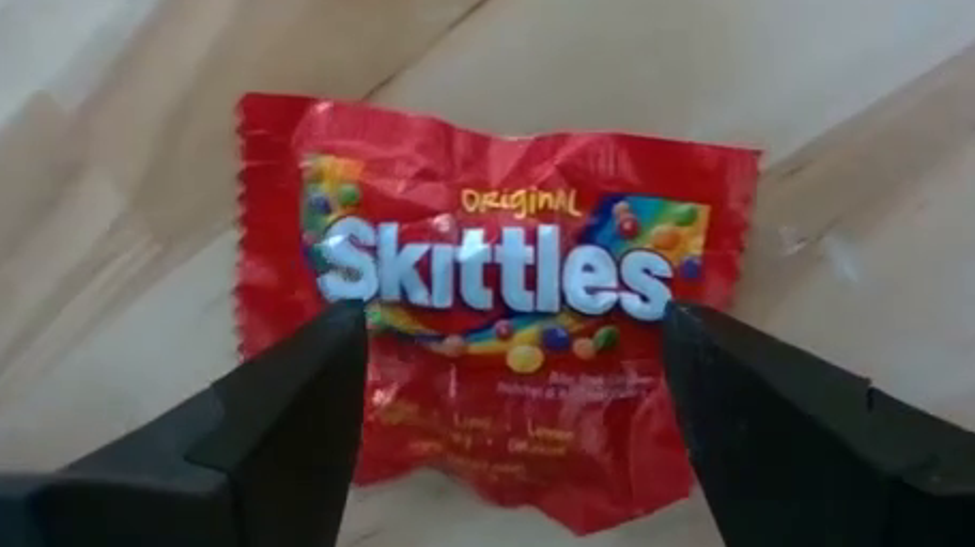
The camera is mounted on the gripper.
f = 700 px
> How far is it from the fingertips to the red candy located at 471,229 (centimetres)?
1.7
